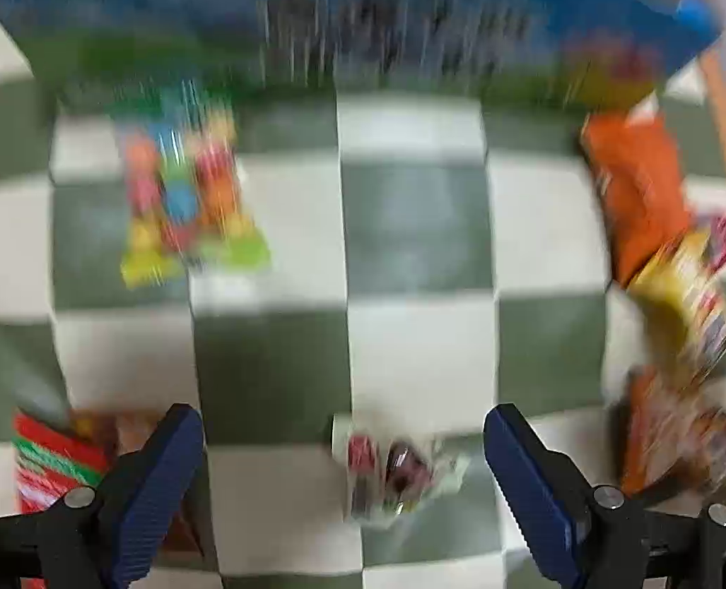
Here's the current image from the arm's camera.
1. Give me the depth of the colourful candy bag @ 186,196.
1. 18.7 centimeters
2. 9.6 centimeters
1.
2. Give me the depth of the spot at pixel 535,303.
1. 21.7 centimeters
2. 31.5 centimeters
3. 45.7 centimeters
1.
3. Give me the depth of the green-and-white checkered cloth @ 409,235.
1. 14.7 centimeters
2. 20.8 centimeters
2.
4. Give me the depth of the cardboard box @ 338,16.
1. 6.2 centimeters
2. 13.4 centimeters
2.
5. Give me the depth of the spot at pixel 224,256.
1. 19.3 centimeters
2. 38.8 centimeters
1.
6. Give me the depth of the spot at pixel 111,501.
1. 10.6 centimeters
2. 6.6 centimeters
2.
